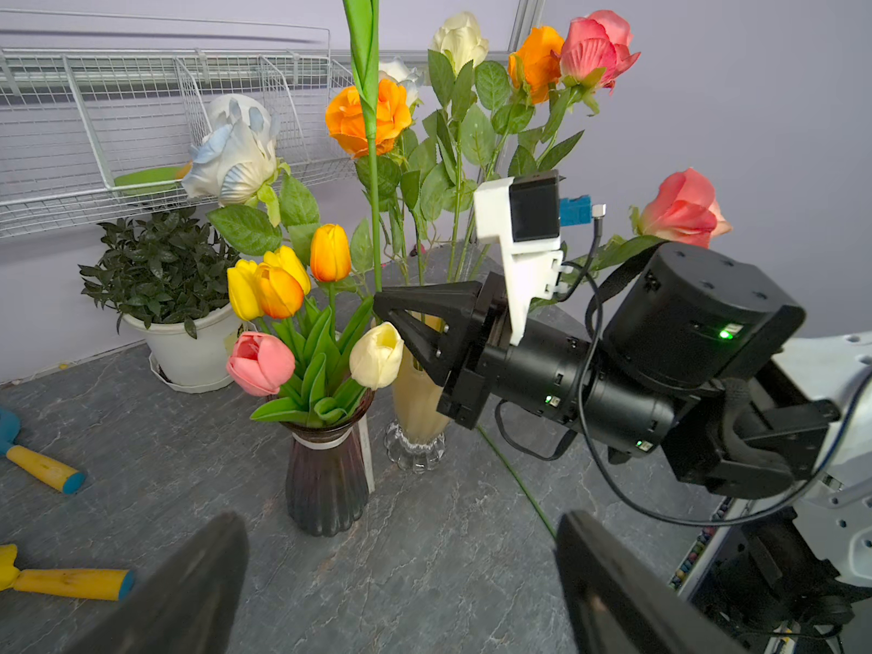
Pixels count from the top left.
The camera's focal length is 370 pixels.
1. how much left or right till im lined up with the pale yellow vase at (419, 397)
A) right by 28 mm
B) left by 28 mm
A
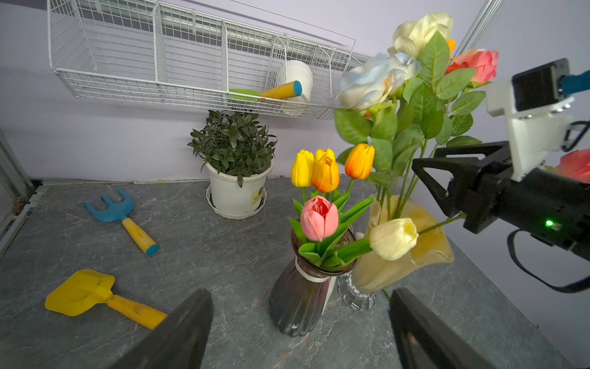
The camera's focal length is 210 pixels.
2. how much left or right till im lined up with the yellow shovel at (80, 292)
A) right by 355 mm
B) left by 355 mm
B
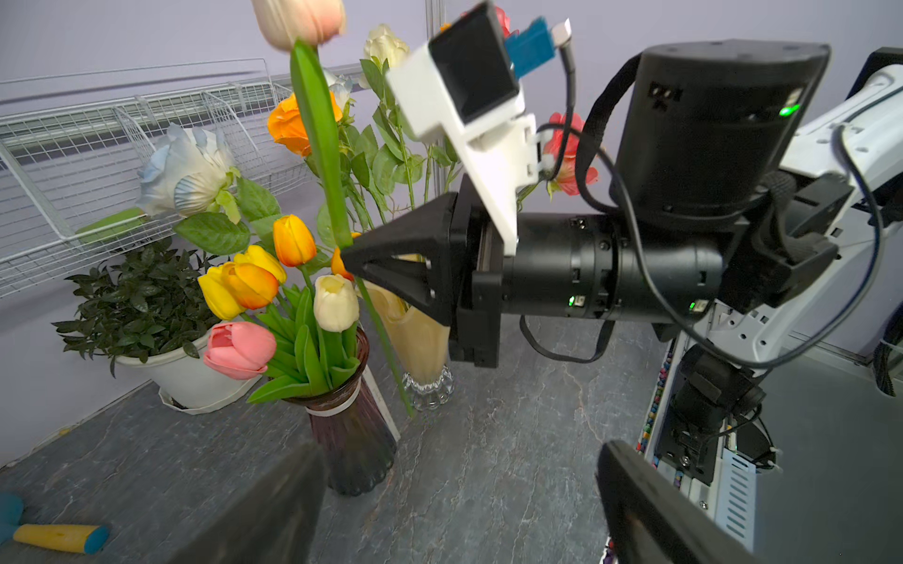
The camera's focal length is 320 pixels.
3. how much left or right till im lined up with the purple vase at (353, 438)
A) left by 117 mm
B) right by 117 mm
A
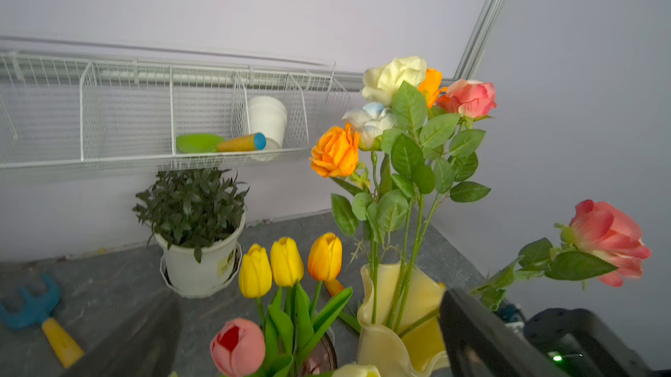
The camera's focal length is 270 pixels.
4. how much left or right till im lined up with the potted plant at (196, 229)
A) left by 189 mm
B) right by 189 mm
A
